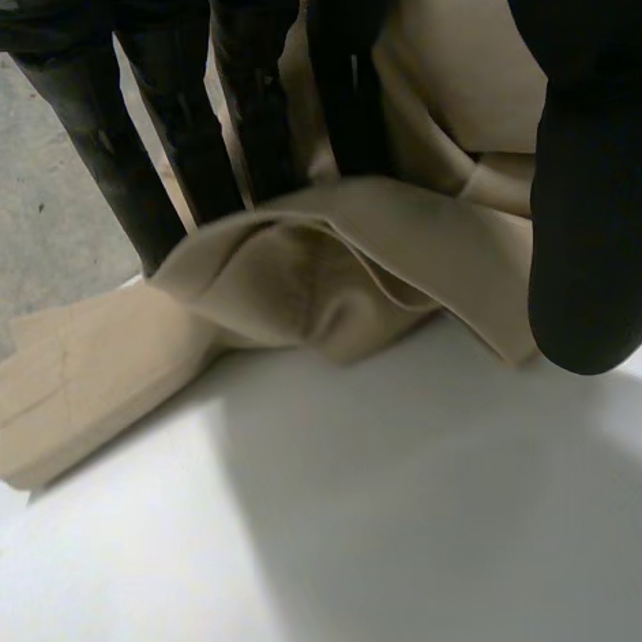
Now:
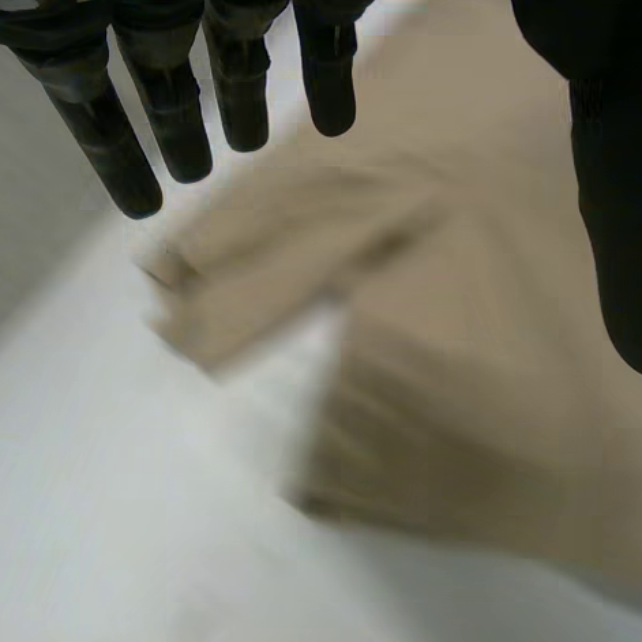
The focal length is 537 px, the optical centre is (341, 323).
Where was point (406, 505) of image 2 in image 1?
out of view
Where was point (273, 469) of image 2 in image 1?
out of view
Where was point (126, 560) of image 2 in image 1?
out of view
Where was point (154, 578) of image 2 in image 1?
out of view
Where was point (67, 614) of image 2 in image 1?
out of view
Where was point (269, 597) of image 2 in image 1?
out of view
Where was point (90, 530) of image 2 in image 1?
out of view
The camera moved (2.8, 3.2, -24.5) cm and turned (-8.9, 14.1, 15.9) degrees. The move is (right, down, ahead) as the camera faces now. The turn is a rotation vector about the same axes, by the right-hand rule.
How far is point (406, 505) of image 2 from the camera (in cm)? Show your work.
Match in image 1: out of view, so can't triangulate
Estimated depth: about 23.4 cm
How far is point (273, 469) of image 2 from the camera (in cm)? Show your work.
Match in image 1: out of view, so can't triangulate
Estimated depth: about 28.7 cm
